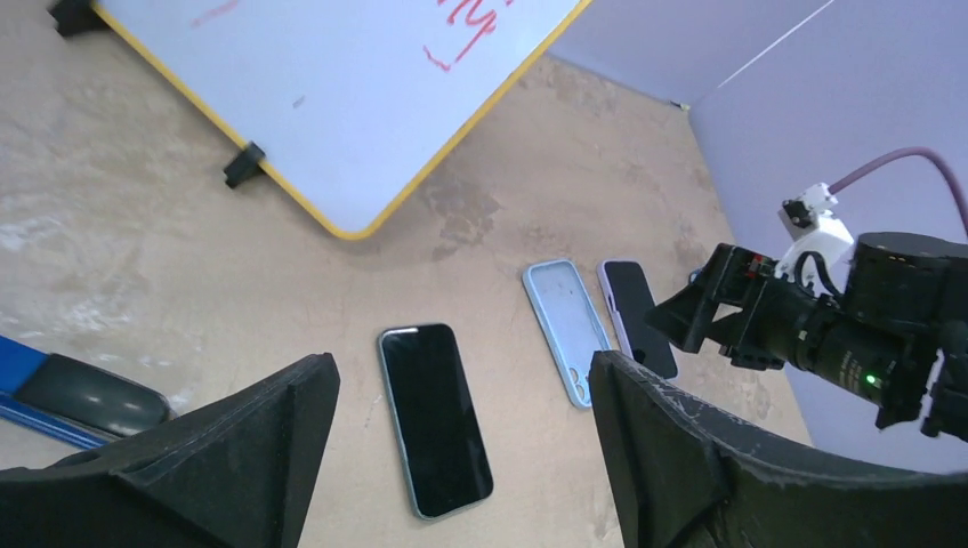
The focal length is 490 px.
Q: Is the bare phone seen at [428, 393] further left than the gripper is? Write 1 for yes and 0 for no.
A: 1
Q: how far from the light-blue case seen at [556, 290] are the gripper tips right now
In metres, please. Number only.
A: 0.381
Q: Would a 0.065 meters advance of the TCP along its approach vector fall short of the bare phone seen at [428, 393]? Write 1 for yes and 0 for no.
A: 1
